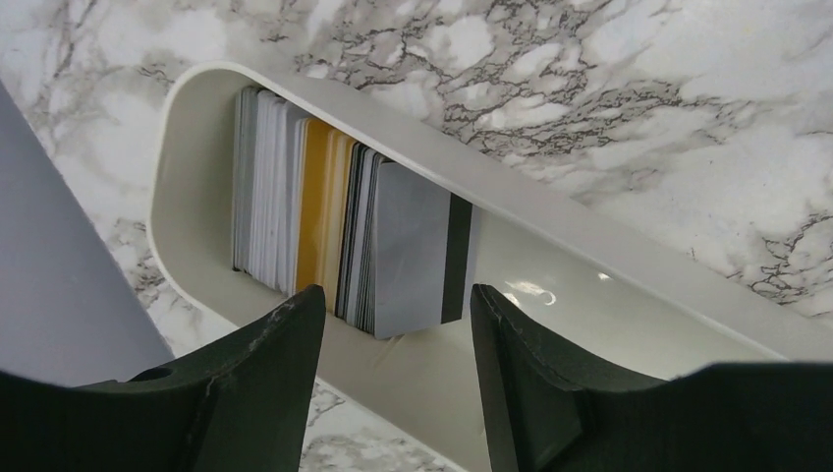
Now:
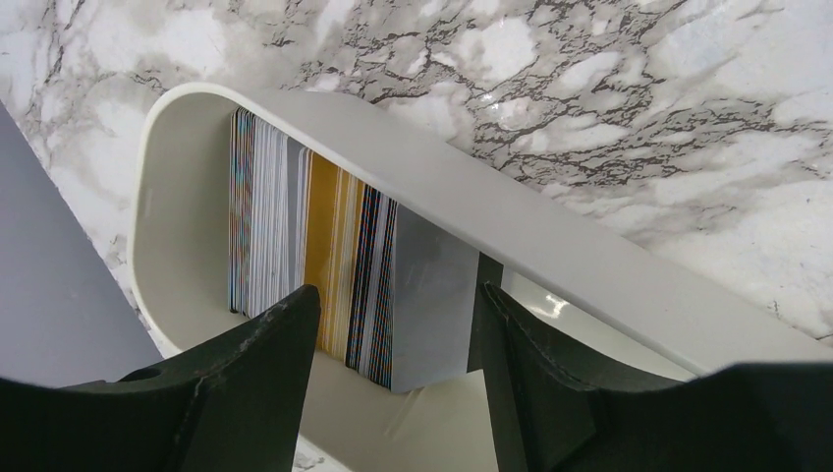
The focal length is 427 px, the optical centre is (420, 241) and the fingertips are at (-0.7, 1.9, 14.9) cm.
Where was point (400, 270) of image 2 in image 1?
[381, 225]
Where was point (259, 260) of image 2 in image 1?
[260, 220]
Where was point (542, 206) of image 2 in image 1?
[504, 173]
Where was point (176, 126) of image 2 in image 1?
[194, 100]
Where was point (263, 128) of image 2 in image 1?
[265, 105]
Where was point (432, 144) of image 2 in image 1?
[410, 122]
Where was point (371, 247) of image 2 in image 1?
[357, 205]
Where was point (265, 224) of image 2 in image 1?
[266, 187]
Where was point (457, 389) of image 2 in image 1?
[433, 340]
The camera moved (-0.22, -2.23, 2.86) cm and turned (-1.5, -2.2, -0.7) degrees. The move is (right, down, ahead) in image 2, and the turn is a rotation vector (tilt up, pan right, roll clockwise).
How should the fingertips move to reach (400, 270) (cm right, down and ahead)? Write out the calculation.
In image 1: (381, 225)
Lens distortion: small
Without the rotation = (381, 225) rotated by (1.5, 2.2, 0.7) degrees = (398, 213)
Disparity in y = 213 - 270 = -57 px
Pixels from centre = 213 - 241 = -28 px
Depth = (focal length * move down - pixels from centre * move ahead) / disparity = (427 * (-2.23) - (-28) * 2.86) / (-57) = (-952.21 - (-80.08)) / (-57) = -872.13 / (-57) = 15.3 cm
Right of the camera = (x - centre x) * depth / focal length = (400 - 420) * 15.3 / 427 = -0.7 cm
Down from the camera = (y - centre y) * depth / focal length = (270 - 241) * 15.3 / 427 = 1.0 cm
Offset = (right, down, depth) - fingertips = (-0.7, 1.0, 15.3) - (-0.7, 1.9, 14.9) = (0.0, -0.9, 0.4) cm
Between the fingers? maybe
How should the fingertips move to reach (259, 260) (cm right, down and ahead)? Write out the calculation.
In image 1: (260, 220)
Lens distortion: small
Without the rotation = (260, 220) rotated by (1.5, 2.2, 0.7) degrees = (279, 207)
Disparity in y = 207 - 260 = -53 px
Pixels from centre = 207 - 241 = -34 px
Depth = (focal length * move down - pixels from centre * move ahead) / disparity = (427 * (-2.23) - (-34) * 2.86) / (-53) = (-952.21 - (-97.24)) / (-53) = -854.97 / (-53) = 16.1 cm
Right of the camera = (x - centre x) * depth / focal length = (259 - 420) * 16.1 / 427 = -6.1 cm
Down from the camera = (y - centre y) * depth / focal length = (260 - 241) * 16.1 / 427 = 0.7 cm
Offset = (right, down, depth) - fingertips = (-6.1, 0.7, 16.1) - (-0.7, 1.9, 14.9) = (-5.4, -1.2, 1.2) cm
Between the fingers? no
